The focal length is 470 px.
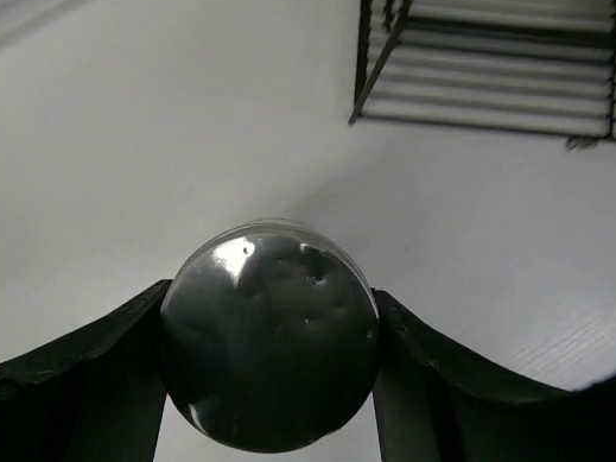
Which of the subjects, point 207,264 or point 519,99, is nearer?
point 207,264

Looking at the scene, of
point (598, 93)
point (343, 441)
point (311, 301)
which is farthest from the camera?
point (598, 93)

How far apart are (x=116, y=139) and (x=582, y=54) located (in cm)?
39.9

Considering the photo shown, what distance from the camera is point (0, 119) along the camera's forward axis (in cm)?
37.5

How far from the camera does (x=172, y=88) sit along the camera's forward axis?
0.385 metres

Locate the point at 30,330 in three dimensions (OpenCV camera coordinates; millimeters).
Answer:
(-226, 81, 366)

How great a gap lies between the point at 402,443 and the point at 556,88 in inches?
15.65

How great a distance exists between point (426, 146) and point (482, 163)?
4.9 cm

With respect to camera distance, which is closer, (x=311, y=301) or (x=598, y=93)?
(x=311, y=301)

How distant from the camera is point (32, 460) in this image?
0.213ft

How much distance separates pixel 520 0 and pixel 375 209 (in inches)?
8.63

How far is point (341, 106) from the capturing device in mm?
393

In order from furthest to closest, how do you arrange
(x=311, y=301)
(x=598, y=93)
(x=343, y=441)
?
(x=598, y=93), (x=343, y=441), (x=311, y=301)

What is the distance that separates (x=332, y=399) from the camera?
116 mm

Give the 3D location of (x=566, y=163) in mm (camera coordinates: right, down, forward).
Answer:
(219, -57, 402)

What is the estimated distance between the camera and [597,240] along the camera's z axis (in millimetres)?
401

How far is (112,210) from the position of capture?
0.376 m

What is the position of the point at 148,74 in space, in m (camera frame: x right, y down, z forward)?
(-0.132, -0.130, 0.384)

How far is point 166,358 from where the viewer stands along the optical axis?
11.7cm

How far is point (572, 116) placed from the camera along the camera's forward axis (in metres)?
0.404

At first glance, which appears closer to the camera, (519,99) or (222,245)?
(222,245)

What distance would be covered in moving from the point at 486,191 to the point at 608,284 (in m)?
0.131

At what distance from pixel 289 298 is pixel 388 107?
1.023 feet
